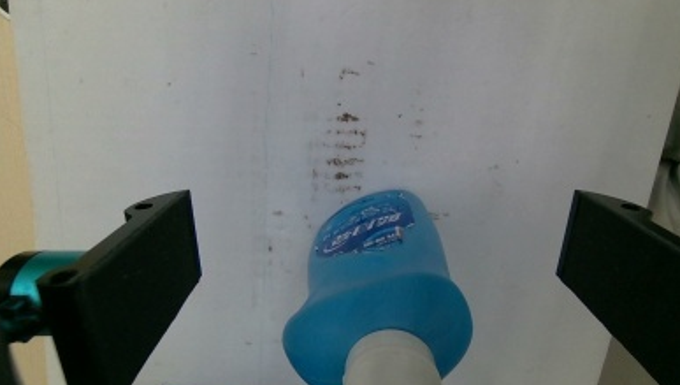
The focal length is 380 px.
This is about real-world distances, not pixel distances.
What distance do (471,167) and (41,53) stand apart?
0.35 meters

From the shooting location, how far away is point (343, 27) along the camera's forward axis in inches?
11.04

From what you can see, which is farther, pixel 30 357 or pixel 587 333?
pixel 30 357

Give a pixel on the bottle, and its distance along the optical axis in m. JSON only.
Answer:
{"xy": [380, 296], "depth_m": 0.148}

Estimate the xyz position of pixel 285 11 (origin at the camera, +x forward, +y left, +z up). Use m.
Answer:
(0.281, 0.040, 0.133)

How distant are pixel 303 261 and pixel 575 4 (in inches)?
11.02

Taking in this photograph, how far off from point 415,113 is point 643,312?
23.2 centimetres

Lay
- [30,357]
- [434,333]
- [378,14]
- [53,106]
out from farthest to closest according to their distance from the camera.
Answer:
[30,357] > [53,106] > [378,14] > [434,333]

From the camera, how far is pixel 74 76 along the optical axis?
302mm

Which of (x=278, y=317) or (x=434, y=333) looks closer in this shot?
(x=434, y=333)

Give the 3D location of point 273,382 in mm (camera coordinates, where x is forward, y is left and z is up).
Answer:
(349, 61, -174)

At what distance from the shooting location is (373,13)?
27.7 centimetres

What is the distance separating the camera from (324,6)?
0.28 m

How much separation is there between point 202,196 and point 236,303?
0.323 feet

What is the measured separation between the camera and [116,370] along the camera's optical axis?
6.7 cm

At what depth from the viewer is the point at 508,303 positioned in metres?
0.32

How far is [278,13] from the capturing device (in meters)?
0.28

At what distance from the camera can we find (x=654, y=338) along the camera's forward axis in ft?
0.23
